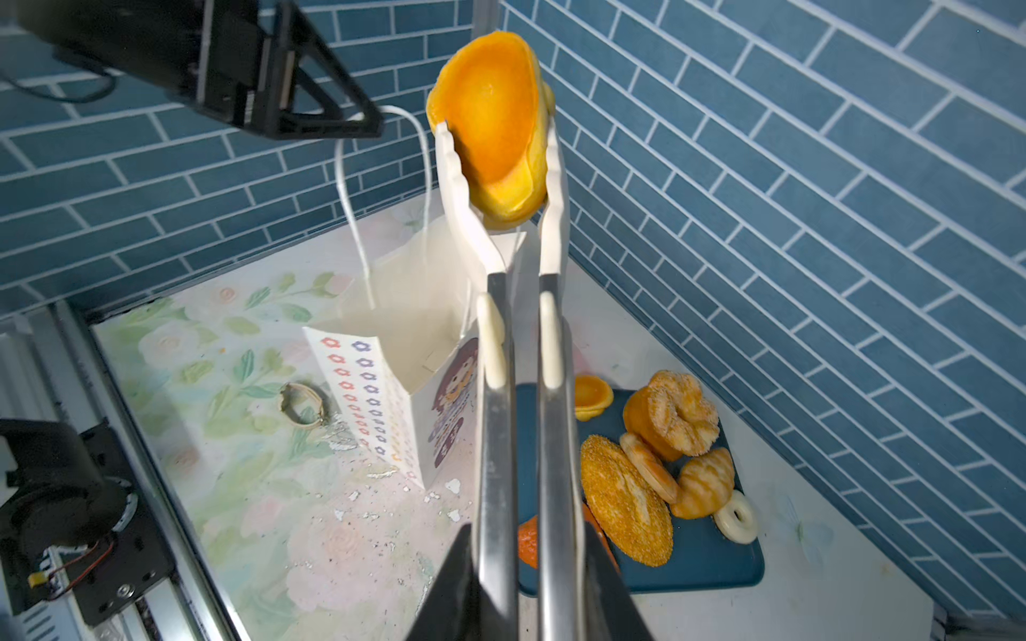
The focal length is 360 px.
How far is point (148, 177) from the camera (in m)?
0.489
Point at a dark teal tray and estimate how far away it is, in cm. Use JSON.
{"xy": [693, 560], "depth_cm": 51.8}
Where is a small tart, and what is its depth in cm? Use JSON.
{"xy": [593, 394], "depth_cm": 55.5}
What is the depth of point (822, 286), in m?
0.498
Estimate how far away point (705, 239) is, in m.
0.586
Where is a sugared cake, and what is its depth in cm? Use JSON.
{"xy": [672, 415], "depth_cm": 52.8}
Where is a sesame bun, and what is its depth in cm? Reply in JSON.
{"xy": [624, 500], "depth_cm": 47.7}
